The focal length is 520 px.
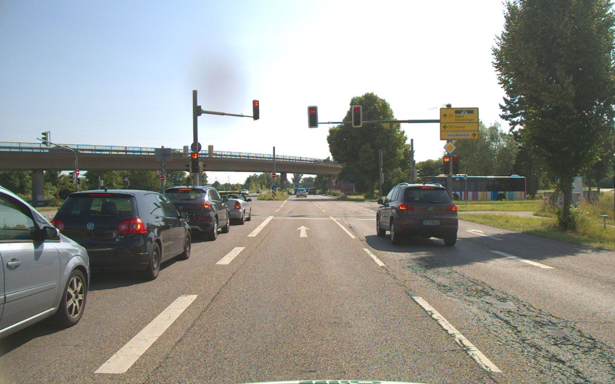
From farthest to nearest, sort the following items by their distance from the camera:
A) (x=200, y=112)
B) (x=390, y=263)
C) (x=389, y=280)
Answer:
(x=200, y=112), (x=390, y=263), (x=389, y=280)

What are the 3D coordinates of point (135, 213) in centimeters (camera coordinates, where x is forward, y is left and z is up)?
(816, 279, -37)

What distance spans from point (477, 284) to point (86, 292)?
5876 mm

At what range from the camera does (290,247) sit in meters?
13.4

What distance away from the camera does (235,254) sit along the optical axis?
39.1 feet

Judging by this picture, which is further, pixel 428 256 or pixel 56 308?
pixel 428 256

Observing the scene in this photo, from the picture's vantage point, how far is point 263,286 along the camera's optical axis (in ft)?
26.4

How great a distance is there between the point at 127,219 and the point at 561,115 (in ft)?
55.3

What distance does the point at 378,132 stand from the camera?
73.3 metres

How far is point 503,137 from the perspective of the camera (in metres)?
68.5

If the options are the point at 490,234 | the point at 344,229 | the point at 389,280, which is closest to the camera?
the point at 389,280

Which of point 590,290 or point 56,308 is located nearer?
point 56,308

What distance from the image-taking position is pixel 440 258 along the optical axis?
37.9 feet

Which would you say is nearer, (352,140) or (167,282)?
(167,282)

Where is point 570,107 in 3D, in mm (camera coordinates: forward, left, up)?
(19156, -9557, 2891)

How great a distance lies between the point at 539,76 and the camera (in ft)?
61.9

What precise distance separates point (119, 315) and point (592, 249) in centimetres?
1217

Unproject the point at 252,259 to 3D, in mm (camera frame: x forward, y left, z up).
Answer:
(11080, 1283, -1449)

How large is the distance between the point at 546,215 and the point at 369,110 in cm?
5331

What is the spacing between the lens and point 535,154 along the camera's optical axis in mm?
21185

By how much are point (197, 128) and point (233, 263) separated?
2005 centimetres

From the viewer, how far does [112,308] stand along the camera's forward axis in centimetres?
662

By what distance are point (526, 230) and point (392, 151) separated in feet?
176
